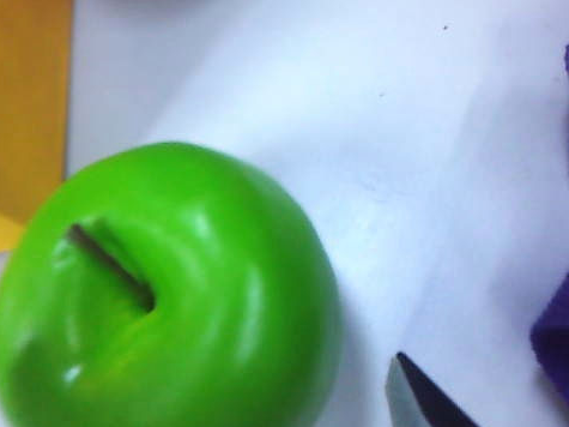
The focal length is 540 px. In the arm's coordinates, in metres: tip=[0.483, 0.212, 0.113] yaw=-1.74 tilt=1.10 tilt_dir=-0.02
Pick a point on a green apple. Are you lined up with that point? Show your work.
Green apple: at (165, 298)
Where the gripper would land if lowered straight down: (191, 368)
Error right in the picture ~ -0.006 m
Error up in the picture ~ 0.013 m
Picture right, in the arm's axes = (cos(yaw), sin(yaw)) = (cos(-1.74), sin(-1.74)) = (-0.168, -0.986)
Picture up, in the arm's axes = (-sin(yaw), cos(yaw)) = (0.986, -0.168)
Move = error right * picture right + error up * picture up = -0.006 * (-0.168, -0.986) + 0.013 * (0.986, -0.168) = (0.014, 0.004) m
Goal = tip + move = (0.483, 0.212) + (0.014, 0.004) = (0.497, 0.216) m
Distance to move = sqrt(0.014**2 + 0.004**2) = 0.015 m
Lined up (within 0.02 m)? 0.015 < 0.02, so yes
